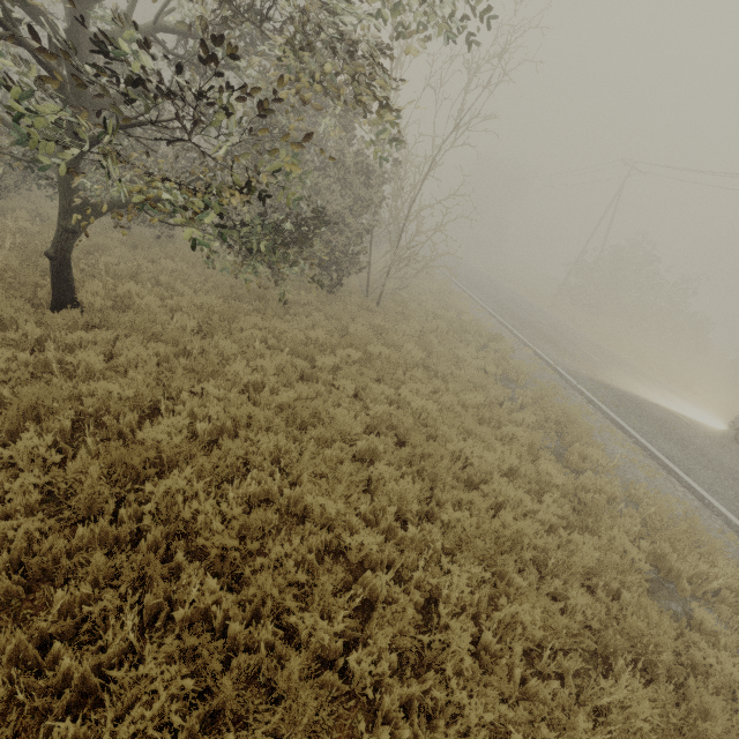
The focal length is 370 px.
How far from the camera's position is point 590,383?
13453 millimetres

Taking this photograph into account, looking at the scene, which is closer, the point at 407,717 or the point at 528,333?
the point at 407,717

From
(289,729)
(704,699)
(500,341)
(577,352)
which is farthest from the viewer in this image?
(577,352)

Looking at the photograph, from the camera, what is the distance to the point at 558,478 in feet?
22.2

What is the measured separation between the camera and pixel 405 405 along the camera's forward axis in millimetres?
8086

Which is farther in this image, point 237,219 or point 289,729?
point 237,219

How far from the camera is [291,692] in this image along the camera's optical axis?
125 inches

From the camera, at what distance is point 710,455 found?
10.5 m

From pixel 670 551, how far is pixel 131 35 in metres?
9.45

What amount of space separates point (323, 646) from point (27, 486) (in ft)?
11.7

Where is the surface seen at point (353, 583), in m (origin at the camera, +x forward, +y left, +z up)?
(4.39, 0.19, -2.55)

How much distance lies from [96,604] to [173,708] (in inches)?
43.5

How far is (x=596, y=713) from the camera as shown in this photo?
12.5 ft

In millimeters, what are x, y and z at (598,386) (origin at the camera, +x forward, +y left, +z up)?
(13500, -8374, -612)

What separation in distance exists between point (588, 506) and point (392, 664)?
5.00 metres

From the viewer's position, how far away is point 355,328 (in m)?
10.7

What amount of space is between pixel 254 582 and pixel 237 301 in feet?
27.2

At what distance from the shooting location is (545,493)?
645cm

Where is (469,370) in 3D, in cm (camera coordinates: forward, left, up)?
(1115, -301, -2)

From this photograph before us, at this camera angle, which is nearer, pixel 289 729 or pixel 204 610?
pixel 289 729

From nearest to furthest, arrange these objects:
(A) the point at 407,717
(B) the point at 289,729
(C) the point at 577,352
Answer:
1. (B) the point at 289,729
2. (A) the point at 407,717
3. (C) the point at 577,352

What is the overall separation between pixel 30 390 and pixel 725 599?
1030cm

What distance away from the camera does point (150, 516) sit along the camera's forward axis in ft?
13.4
